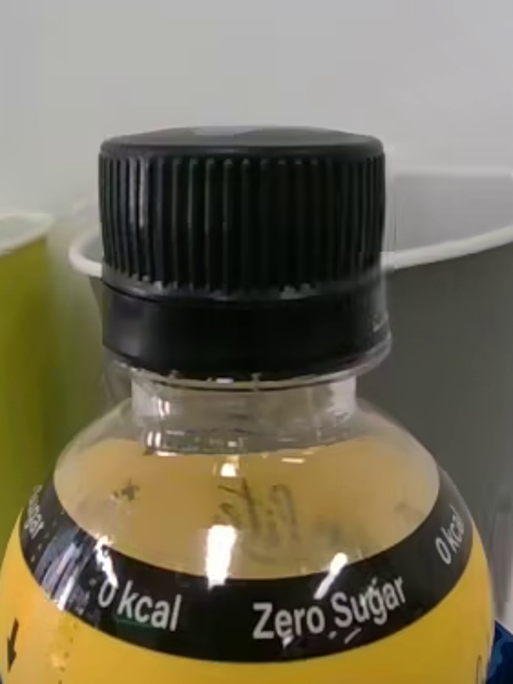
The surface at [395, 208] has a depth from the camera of 387 mm.
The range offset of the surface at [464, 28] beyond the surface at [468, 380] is 103 mm.
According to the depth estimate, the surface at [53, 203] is 426 mm from the camera.
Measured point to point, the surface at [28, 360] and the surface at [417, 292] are 218 mm apart.
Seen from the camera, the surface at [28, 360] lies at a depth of 363 mm.
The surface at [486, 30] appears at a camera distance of 351 mm.
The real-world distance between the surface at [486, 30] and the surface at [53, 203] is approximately 253 mm.
